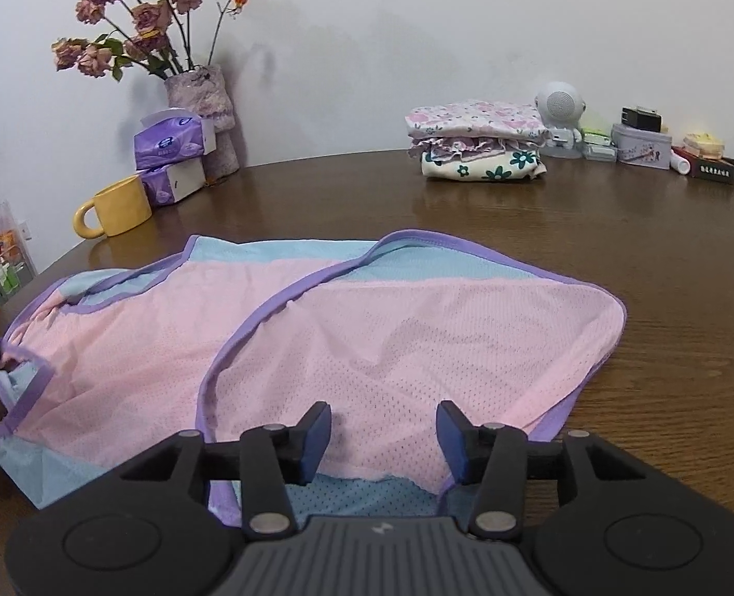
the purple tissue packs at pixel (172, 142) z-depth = 56.9 cm
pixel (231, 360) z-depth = 22.6 cm
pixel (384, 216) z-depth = 39.6 cm
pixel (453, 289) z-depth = 25.2 cm
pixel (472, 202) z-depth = 40.3 cm
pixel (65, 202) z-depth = 103.1 cm
